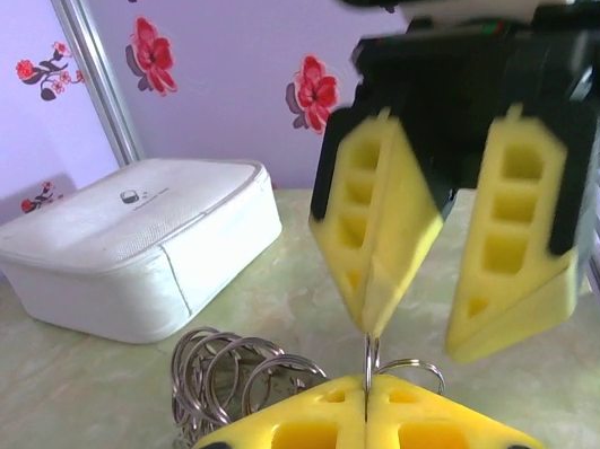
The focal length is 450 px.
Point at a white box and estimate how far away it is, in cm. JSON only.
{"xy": [119, 261], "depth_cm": 38.8}
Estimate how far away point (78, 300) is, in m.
0.418
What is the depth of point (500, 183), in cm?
11.2
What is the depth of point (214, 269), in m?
0.473
